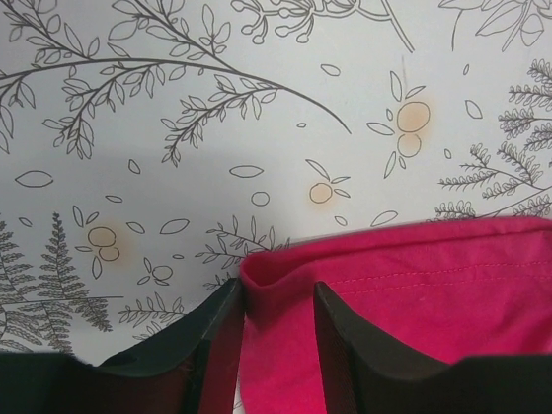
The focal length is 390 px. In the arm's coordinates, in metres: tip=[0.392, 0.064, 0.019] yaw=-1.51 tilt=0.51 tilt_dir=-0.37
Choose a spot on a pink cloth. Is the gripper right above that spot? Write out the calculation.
Pink cloth: pixel (459, 290)
Spot straight below the gripper: (275, 286)
Offset right in the picture ≈ 0.082 m
Offset up in the picture ≈ -0.012 m
Picture right, in the arm's axes = (cos(yaw), sin(yaw)) = (cos(-1.51), sin(-1.51)) = (0.061, -0.998)
Picture up, in the arm's axes = (-sin(yaw), cos(yaw)) = (0.998, 0.061)
Move = offset right · picture right + offset up · picture up = 0.082 · (0.061, -0.998) + (-0.012) · (0.998, 0.061) = (-0.007, -0.083) m
New position = tip + move = (0.392, 0.064) + (-0.007, -0.083) = (0.385, -0.019) m
Length of the move = √((-0.007)² + (-0.083)²) = 0.083 m
Lined up (within 0.02 m)? 0.083 ≥ 0.02, so no
